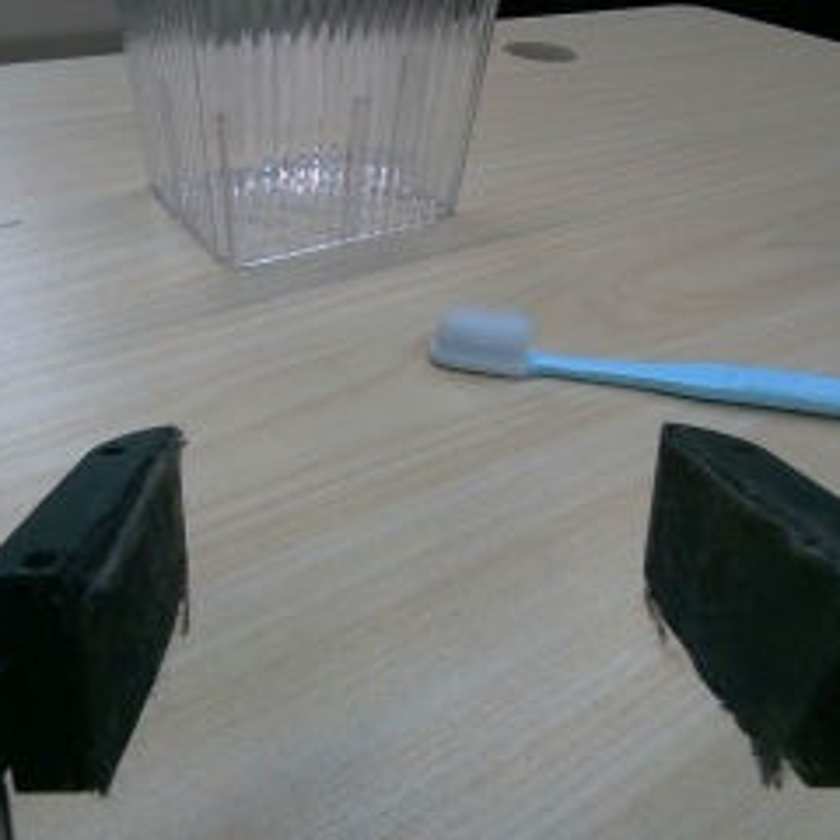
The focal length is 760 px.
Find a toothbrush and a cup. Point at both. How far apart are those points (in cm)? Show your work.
Toothbrush: at (481, 344), depth ≈ 21.5 cm
Cup: at (306, 96), depth ≈ 22.7 cm
Offset across the image ≈ 9.1 cm
Depth offset = 22.7 - 21.5 = 1.2 cm
Straight-line distance = √(offset across the image² + depth offset²) = √(9.1² + 1.2²) = 9.2 cm
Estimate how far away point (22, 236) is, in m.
0.27
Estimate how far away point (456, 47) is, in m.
0.25
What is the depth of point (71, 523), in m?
0.07
